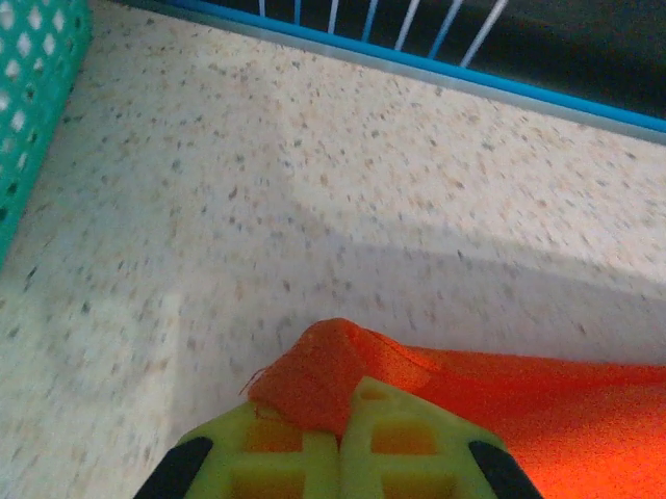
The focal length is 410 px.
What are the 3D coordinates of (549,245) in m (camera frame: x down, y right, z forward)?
(-0.001, 0.102, 0.188)

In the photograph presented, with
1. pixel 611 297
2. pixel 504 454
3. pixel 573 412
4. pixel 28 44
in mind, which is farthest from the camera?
pixel 611 297

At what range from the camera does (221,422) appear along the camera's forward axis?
0.069 metres

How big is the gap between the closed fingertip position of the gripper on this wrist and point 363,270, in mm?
88

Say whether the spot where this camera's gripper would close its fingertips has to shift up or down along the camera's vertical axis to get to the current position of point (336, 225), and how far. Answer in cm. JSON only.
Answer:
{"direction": "up", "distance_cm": 4.5}

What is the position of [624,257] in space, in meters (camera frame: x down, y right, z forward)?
(0.004, 0.139, 0.191)

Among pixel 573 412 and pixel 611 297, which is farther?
pixel 611 297

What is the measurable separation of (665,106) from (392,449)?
0.812ft

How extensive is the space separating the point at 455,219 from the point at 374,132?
0.056 meters

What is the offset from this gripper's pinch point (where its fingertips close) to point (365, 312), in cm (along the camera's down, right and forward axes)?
(-0.7, 1.3, 7.9)

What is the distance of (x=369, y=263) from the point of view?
0.582 ft

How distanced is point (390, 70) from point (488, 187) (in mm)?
76

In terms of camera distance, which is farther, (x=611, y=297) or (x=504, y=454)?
(x=611, y=297)

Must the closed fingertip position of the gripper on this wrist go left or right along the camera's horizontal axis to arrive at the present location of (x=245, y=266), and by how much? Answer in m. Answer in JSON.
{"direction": "left", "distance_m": 0.038}

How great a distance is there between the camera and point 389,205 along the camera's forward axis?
18.4 cm

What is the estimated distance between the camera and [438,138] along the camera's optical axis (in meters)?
0.195

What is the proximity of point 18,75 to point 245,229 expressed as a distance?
95 millimetres

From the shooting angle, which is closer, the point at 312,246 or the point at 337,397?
the point at 337,397

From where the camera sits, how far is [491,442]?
0.063 m

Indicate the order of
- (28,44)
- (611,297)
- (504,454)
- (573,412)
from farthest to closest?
(611,297) → (573,412) → (28,44) → (504,454)

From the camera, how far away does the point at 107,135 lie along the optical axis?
0.178 metres

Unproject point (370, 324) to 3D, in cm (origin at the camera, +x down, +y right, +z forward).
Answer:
(3.2, 1.6, 17.2)

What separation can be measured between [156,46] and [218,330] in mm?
136

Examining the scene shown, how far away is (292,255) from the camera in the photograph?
0.175 m

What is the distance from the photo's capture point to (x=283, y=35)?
0.200 metres

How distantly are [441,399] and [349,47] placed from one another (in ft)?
0.562

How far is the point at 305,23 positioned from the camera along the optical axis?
0.664ft
